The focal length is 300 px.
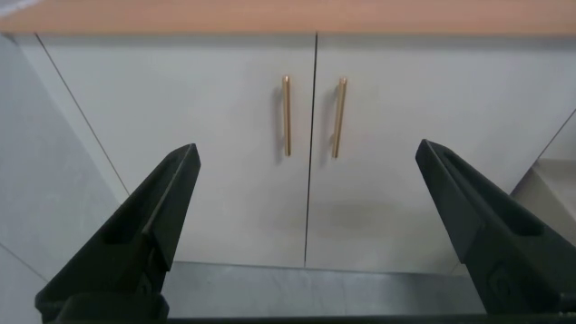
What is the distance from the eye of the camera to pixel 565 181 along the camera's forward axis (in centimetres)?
54.4

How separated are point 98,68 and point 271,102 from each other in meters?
0.270

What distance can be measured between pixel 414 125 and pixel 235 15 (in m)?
0.329

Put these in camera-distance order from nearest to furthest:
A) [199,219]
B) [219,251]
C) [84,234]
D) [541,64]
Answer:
[541,64]
[84,234]
[199,219]
[219,251]

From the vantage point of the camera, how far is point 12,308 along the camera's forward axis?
1.404ft

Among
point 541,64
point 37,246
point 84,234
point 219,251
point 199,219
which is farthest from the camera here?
point 219,251

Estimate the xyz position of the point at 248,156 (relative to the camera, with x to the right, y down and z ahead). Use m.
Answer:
(-0.073, -0.010, 0.554)

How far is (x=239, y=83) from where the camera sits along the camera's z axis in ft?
1.476

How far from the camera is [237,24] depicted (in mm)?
380

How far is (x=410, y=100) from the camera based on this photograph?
45.5 centimetres

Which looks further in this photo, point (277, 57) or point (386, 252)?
point (386, 252)

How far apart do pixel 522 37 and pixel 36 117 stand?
725 mm

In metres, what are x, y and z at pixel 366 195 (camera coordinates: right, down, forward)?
(0.167, 0.071, 0.616)

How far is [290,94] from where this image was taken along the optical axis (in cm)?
45.8

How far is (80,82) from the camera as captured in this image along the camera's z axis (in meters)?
0.463

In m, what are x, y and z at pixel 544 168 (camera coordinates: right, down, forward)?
(0.487, 0.012, 0.543)

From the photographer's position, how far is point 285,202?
0.645 metres

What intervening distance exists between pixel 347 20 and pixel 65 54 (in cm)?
41.5

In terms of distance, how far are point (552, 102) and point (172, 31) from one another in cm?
57.3

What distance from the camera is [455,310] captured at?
839mm

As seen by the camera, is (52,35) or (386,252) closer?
(52,35)

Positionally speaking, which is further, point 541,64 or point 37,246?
point 37,246

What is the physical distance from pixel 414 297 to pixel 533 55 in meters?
0.730
